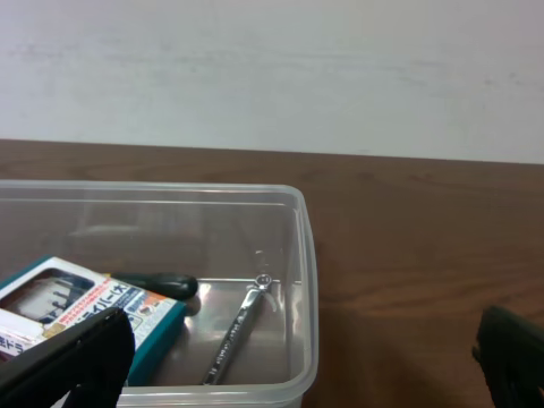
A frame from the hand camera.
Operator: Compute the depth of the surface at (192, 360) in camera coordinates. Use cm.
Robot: Close to 28.1 centimeters.
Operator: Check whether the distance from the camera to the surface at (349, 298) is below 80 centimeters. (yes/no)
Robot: Yes.
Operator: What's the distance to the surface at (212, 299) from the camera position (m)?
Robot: Somewhere near 0.333 meters.
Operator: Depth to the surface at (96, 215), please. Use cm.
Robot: About 31.6 centimeters from the camera.
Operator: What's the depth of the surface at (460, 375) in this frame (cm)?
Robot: I'd say 26.5 centimeters.
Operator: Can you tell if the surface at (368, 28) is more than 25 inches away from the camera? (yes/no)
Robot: No.
